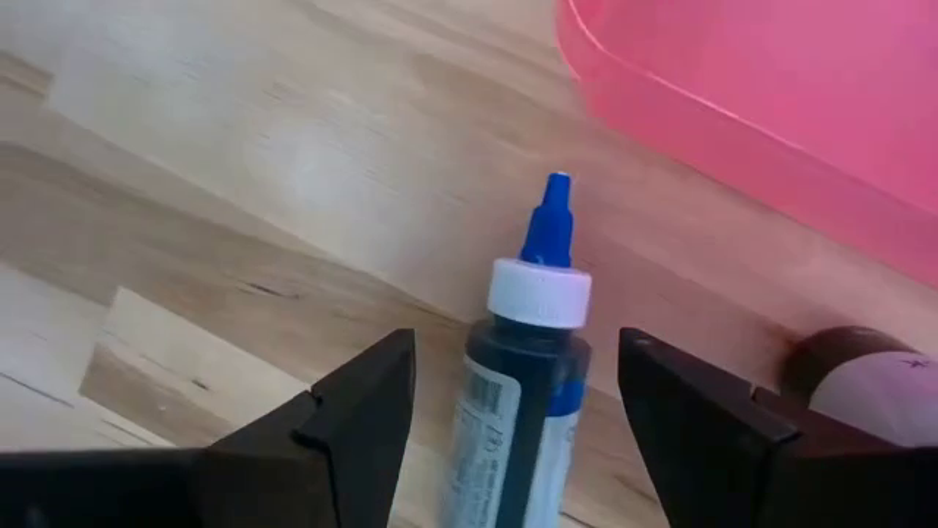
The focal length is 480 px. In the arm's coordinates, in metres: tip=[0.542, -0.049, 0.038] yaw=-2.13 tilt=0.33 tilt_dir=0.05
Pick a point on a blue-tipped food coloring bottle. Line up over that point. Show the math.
Blue-tipped food coloring bottle: at (526, 368)
Spot straight below the gripper: (528, 331)
Error right in the image ~ 0.000 m
Error up in the image ~ -0.009 m
Image right, in the arm's axes = (cos(yaw), sin(yaw)) = (cos(-2.13), sin(-2.13)) = (-0.531, -0.848)
Image up, in the arm's axes = (-sin(yaw), cos(yaw)) = (0.848, -0.531)
Move = error right * image right + error up * image up = 0.000 * (-0.531, -0.848) + (-0.009) * (0.848, -0.531) = (-0.008, 0.005) m
New position = tip + move = (0.542, -0.049) + (-0.008, 0.005) = (0.534, -0.044) m
Length of the move = sqrt((-0.008)**2 + 0.005**2) = 0.009 m
Lined up before moving (within 0.02 m)? 0.009 < 0.02, so yes
